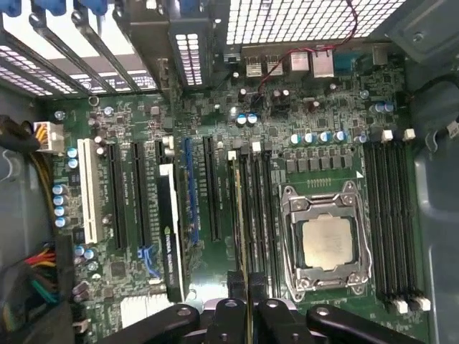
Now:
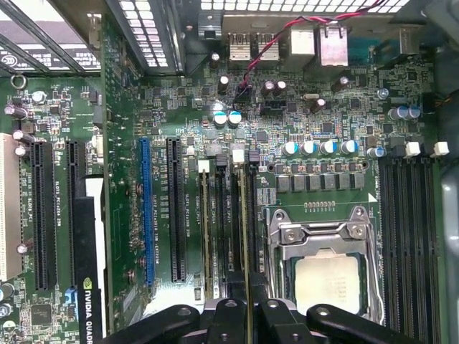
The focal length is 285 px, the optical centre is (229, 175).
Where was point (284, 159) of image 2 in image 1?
[290, 148]
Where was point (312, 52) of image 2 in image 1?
[307, 68]
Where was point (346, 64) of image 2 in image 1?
[332, 75]
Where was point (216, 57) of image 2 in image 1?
[236, 75]
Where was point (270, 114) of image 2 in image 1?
[278, 114]
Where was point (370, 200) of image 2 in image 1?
[358, 176]
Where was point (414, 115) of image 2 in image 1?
[389, 109]
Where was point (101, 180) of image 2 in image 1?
[171, 165]
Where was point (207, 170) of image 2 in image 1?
[235, 158]
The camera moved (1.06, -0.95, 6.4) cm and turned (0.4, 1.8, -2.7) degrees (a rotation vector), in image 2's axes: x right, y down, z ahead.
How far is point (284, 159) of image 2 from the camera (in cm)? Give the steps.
In image 1: (290, 148)
Lens distortion: small
Without the rotation = (290, 148) rotated by (-0.4, -1.8, 2.7) degrees = (282, 153)
Shift in y = 153 - 159 = -6 px, too small to triangulate
Estimated depth ≈ 19.1 cm
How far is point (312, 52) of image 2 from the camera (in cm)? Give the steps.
In image 1: (307, 68)
Lens distortion: small
Without the rotation = (307, 68) rotated by (-0.4, -1.8, 2.7) degrees = (302, 75)
Shift in y = 75 - 52 = 23 px
Pixels from centre = 75 - 175 = -100 px
Depth = (focal length · move down - pixels from centre · move ahead) / shift = (285 · (-0.95) - (-100) · 6.4) / 23 = (-270.75 - (-640)) / 23 = 369.25 / 23 = 16.1 cm
